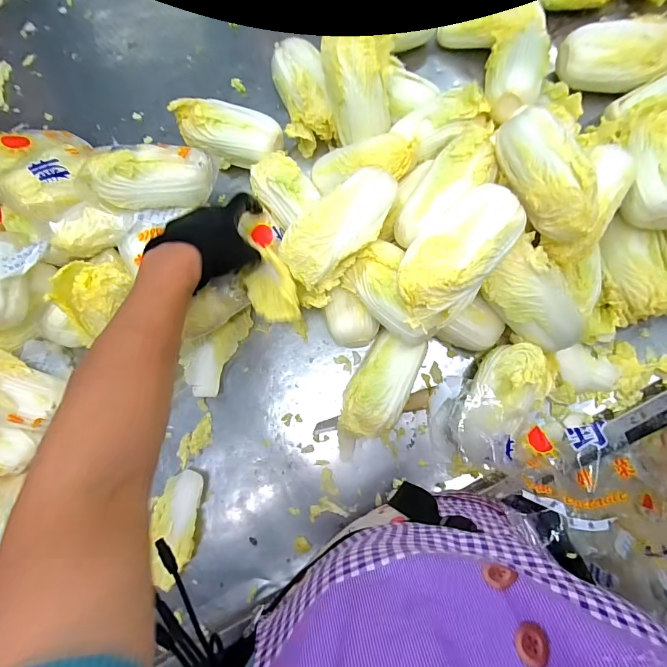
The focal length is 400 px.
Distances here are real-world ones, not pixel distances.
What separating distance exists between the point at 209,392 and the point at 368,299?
0.261 metres

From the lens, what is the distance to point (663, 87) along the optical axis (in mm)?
501

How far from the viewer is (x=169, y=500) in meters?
0.533

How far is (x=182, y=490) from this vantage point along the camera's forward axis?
53.6 cm

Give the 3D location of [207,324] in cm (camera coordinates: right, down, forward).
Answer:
(-14.7, -1.0, 46.1)

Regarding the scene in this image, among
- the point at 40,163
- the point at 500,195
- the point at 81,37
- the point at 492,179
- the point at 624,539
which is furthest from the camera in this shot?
the point at 81,37

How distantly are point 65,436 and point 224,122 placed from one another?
44.6 cm

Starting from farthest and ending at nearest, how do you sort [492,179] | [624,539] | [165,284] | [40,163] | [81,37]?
[81,37], [624,539], [40,163], [492,179], [165,284]

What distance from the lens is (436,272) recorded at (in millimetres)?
381

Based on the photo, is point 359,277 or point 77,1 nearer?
point 359,277

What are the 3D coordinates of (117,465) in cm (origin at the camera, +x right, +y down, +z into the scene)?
(-14.9, 9.1, 27.3)

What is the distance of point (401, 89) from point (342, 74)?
0.112m

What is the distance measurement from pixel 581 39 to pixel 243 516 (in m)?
0.777

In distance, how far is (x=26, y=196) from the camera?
481 millimetres

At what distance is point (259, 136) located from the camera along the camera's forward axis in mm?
543

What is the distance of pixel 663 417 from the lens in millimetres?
492

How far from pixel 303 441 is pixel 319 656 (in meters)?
0.353

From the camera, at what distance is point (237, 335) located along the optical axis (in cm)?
55.0

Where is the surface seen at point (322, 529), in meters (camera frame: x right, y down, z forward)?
(-0.014, 0.253, 0.512)

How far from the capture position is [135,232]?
0.450 metres

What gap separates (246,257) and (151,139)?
0.332m

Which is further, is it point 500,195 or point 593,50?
point 593,50
